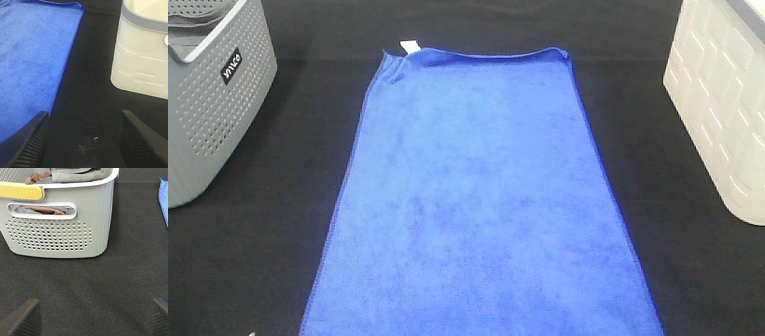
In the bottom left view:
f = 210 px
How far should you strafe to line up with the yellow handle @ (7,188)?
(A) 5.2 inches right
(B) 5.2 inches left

B

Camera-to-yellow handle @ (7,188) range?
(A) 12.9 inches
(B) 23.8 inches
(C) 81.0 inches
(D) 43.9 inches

A

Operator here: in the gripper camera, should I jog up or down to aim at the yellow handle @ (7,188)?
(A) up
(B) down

A

